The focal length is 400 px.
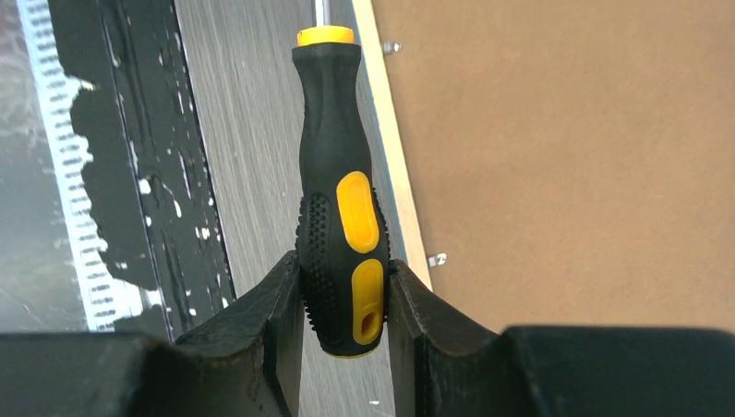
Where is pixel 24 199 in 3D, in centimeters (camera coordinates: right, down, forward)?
(-29.2, -0.8, 32.8)

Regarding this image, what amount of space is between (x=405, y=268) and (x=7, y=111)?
1.273 ft

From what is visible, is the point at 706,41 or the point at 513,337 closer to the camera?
the point at 513,337

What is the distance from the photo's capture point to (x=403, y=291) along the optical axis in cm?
10.8

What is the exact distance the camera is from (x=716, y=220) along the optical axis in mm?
335

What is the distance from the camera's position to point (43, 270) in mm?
328

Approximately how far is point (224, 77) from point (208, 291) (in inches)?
7.18

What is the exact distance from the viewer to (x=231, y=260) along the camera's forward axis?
1.098 feet

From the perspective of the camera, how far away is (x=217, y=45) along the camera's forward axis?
1.102 feet

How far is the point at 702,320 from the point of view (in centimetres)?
33.4

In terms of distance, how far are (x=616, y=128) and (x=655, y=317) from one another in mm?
160

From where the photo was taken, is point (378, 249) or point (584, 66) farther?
point (584, 66)

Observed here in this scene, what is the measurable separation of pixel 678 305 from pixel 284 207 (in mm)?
338

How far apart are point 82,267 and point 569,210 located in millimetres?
412

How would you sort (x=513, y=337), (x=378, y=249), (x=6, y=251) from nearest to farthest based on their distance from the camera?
(x=513, y=337)
(x=378, y=249)
(x=6, y=251)

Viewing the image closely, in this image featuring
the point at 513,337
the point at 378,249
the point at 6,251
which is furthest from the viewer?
the point at 6,251

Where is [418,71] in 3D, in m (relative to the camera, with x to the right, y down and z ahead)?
(0.042, -0.112, 0.331)

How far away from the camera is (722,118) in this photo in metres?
0.34

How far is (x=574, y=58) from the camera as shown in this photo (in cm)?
33.3

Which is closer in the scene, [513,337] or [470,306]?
[513,337]

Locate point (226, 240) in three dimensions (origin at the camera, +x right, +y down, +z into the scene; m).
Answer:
(-0.120, 0.028, 0.335)

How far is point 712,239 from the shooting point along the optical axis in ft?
1.10

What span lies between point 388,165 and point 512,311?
6.25 inches
